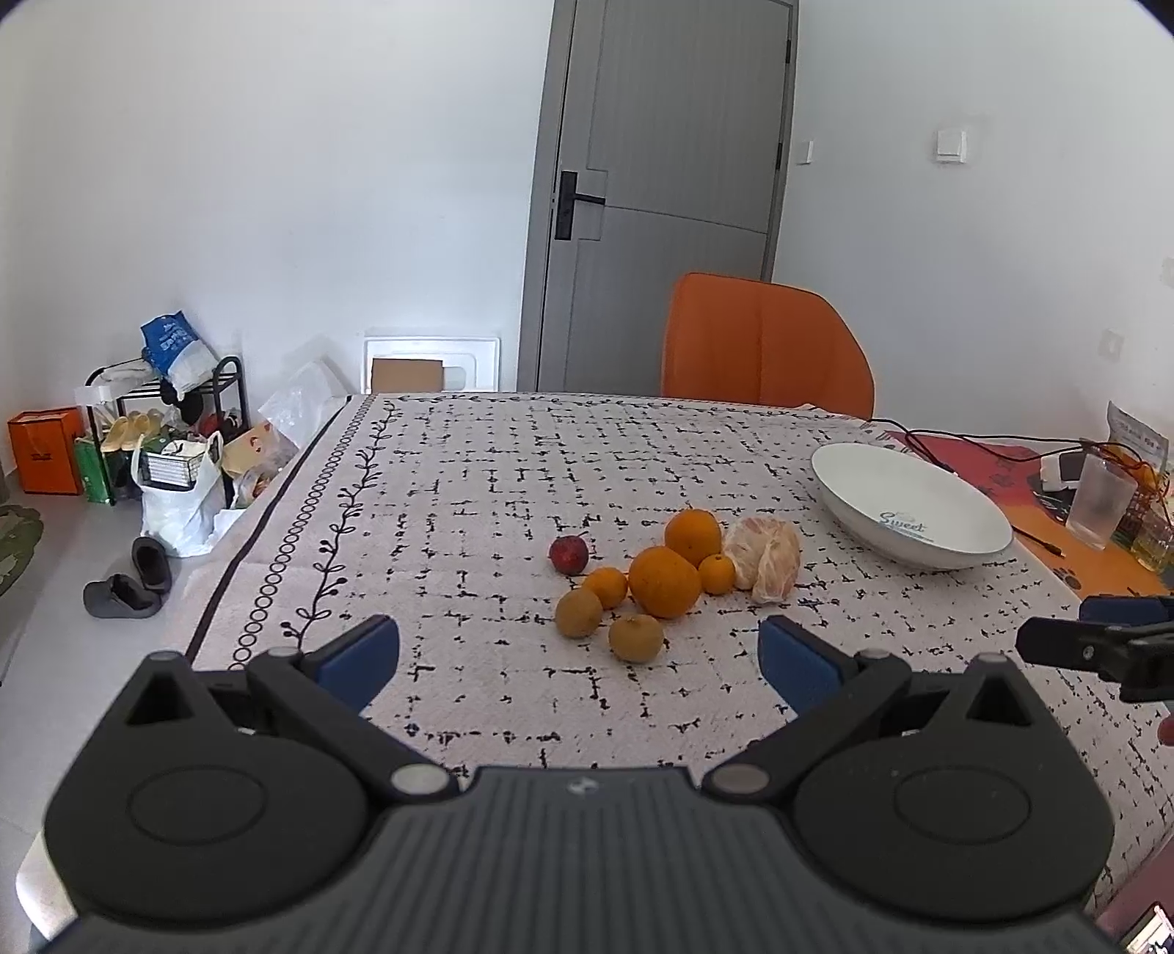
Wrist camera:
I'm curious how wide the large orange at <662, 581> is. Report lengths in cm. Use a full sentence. To grasp the large orange at <662, 581>, the gripper must open about 4.3 cm.
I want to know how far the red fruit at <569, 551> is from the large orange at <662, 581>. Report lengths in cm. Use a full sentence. In the real scene, the red fruit at <569, 551> and the large orange at <662, 581> are separated by 6.5 cm, point to point.
